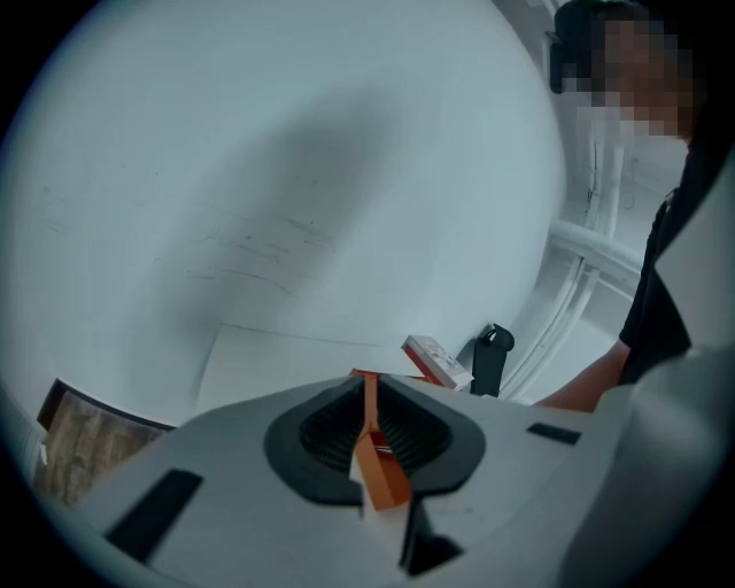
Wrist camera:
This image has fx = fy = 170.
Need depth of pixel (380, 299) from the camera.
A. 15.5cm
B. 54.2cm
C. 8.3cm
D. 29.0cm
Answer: B
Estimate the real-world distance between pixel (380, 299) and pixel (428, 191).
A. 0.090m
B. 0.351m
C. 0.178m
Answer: B
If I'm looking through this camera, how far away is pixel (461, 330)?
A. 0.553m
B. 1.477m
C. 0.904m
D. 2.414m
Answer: C
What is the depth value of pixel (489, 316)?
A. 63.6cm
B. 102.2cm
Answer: B
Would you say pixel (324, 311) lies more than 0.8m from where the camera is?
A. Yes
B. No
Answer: B
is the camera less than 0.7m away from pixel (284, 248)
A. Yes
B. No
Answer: A
